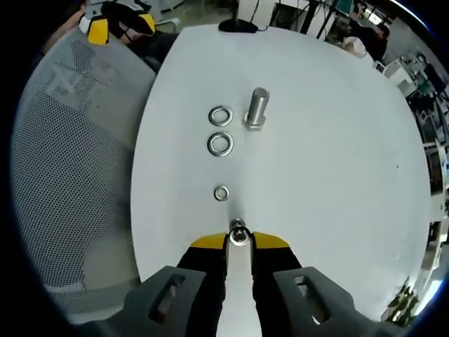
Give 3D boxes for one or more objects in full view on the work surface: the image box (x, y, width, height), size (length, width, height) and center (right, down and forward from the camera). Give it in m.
- large silver bolt: [243, 87, 26, 44], [0.026, 0.021, 0.067], [0.040, -0.070, 0.174] m

